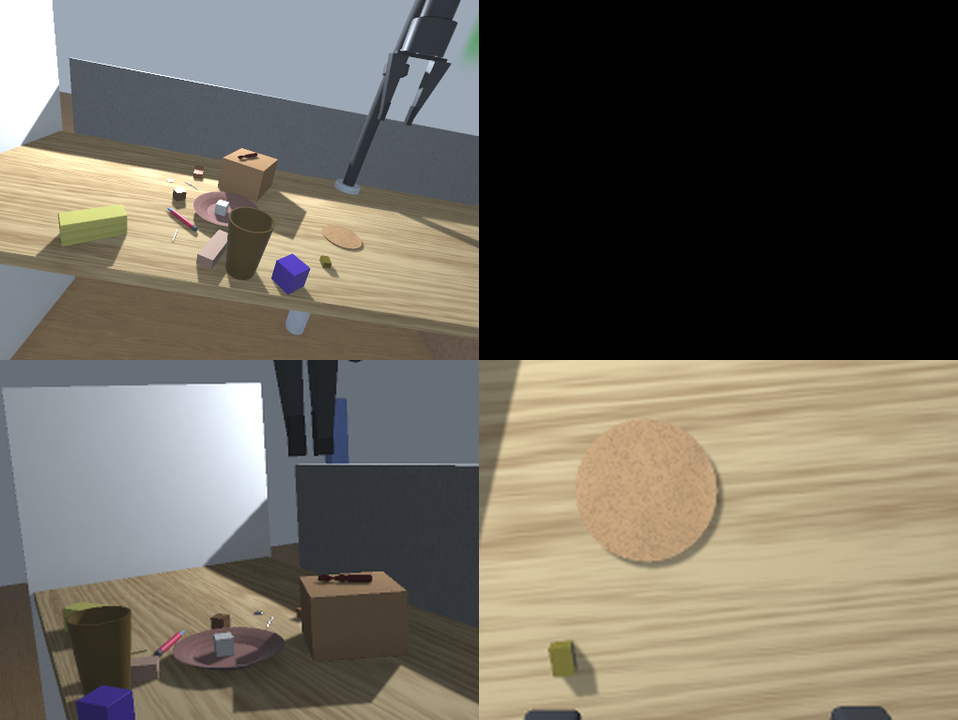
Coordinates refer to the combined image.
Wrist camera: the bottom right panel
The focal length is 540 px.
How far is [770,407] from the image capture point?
1.274ft

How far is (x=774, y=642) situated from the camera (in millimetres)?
427

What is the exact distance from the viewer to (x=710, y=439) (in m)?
0.387

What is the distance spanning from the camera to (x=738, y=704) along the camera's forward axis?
434 millimetres

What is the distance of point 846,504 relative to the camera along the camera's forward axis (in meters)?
0.410

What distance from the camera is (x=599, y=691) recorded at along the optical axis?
416mm

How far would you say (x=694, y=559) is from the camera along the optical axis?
40.4 centimetres
